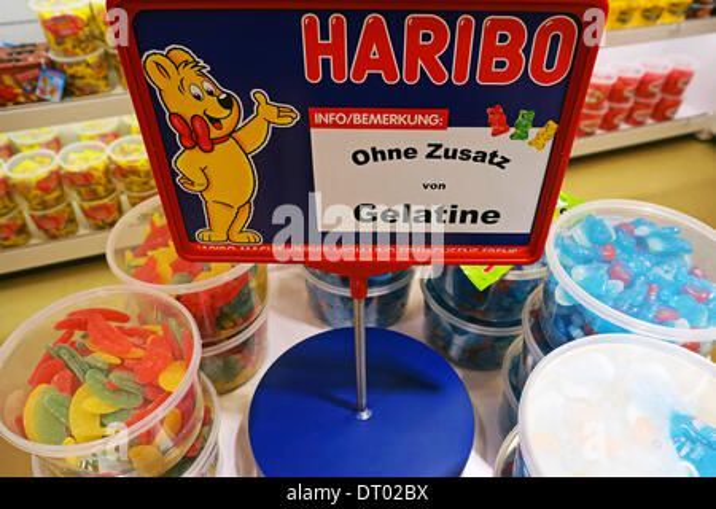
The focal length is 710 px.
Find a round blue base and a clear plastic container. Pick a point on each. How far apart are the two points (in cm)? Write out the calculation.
Round blue base: pixel (333, 423), depth ≈ 68.0 cm
Clear plastic container: pixel (185, 279), depth ≈ 72.6 cm
Difference across the image ≈ 20.6 cm
Depth difference = 72.6 − 68.0 = 4.6 cm
Straight-line distance = √(difference across the image² + depth difference²) = √(20.6² + 4.6²) = 21.1 cm
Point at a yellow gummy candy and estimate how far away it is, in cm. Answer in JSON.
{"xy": [32, 412], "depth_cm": 61.5}
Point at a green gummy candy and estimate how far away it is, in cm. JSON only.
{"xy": [48, 420], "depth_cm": 61.1}
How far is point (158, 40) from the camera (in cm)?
45.6
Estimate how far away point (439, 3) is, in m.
0.44
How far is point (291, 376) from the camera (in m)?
0.73
